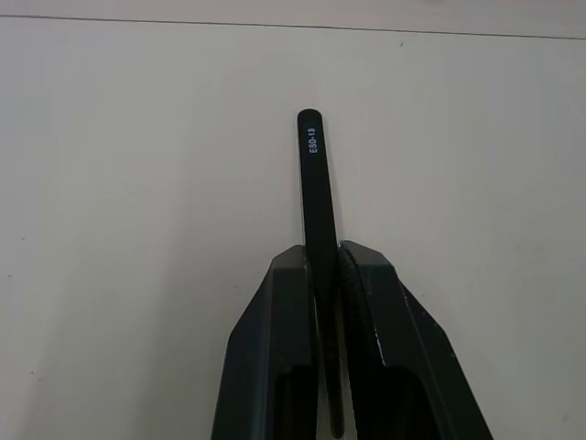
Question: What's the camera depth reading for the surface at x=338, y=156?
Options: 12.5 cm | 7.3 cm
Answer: 12.5 cm

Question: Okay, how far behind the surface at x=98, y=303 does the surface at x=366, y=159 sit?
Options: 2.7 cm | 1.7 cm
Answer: 2.7 cm

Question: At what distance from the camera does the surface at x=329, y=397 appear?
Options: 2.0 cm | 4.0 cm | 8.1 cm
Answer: 8.1 cm

